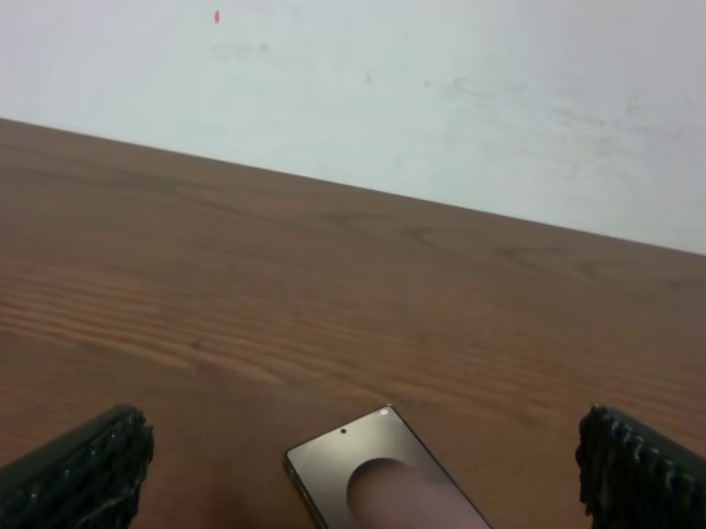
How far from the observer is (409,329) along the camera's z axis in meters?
0.388

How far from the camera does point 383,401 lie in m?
0.320

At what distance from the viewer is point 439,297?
1.426ft

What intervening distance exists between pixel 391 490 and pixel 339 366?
10.3 cm

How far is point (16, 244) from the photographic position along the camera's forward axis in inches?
15.63

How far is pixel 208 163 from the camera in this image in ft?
1.961

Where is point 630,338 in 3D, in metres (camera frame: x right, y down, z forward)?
(0.257, 0.069, 0.432)

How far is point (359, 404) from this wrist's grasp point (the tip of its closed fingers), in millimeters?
226

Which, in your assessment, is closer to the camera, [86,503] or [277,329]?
[86,503]

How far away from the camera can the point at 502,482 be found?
281 millimetres

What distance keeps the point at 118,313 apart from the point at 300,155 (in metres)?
0.321

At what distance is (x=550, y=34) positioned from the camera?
1.673ft

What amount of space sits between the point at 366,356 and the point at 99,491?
276 millimetres

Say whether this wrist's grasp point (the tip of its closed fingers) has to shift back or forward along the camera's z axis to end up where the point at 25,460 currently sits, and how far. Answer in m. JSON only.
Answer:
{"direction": "back", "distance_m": 0.024}

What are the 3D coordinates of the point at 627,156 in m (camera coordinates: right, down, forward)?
(0.337, -0.133, 0.573)

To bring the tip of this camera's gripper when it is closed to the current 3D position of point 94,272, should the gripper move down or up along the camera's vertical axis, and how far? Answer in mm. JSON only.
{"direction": "up", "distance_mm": 27}

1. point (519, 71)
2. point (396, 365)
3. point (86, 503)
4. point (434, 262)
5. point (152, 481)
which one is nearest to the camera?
point (86, 503)

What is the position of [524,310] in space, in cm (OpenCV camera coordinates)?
(16.1, 4.4, 44.3)

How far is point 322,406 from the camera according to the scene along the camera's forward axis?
307 millimetres

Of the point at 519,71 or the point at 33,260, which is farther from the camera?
the point at 519,71

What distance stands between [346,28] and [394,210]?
20.9cm

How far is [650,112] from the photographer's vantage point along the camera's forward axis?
1.783 ft

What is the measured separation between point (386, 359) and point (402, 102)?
332 millimetres

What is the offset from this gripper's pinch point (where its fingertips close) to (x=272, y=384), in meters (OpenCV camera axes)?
(-0.055, 0.045, 0.221)

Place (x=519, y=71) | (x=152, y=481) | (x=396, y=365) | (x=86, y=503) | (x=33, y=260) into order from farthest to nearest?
(x=519, y=71)
(x=33, y=260)
(x=396, y=365)
(x=152, y=481)
(x=86, y=503)

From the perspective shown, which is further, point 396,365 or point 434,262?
point 434,262

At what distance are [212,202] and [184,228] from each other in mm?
63
